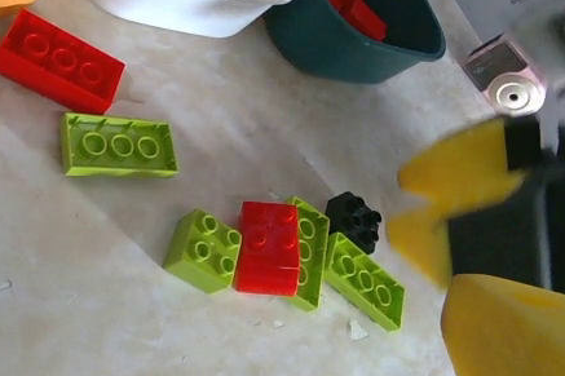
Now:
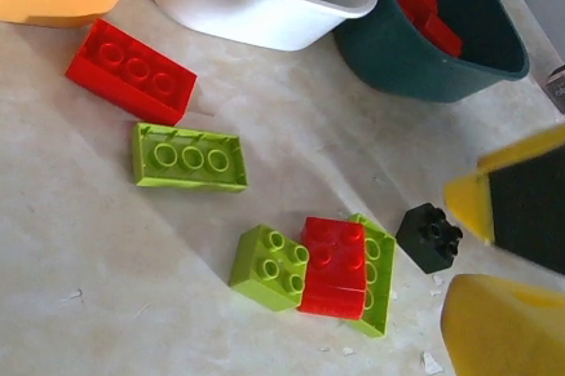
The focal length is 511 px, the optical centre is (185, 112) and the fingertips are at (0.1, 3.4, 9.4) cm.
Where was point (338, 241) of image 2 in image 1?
[273, 223]
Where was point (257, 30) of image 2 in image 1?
[187, 18]
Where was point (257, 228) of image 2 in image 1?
[192, 212]
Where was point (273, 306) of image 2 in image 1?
[206, 288]
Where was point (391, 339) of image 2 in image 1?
[320, 309]
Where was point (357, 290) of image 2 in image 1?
[291, 267]
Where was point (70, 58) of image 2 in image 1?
out of view
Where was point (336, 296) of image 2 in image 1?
[271, 274]
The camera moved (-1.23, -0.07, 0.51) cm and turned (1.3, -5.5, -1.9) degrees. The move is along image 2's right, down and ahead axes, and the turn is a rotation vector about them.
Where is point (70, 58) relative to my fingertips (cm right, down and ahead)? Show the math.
Match in image 1: out of view, so can't triangulate
Estimated depth: about 27.9 cm
Right of the camera = (x - centre x) * depth / focal length = (70 - 185) * 27.9 / 511 = -6.3 cm
Down from the camera = (y - centre y) * depth / focal length = (58 - 112) * 27.9 / 511 = -2.9 cm
Offset = (right, down, depth) - fingertips = (-6.3, -2.9, 27.9) - (0.1, 3.4, 9.4) = (-6.4, -6.3, 18.5) cm
Would the fingertips close on that exact spot? no
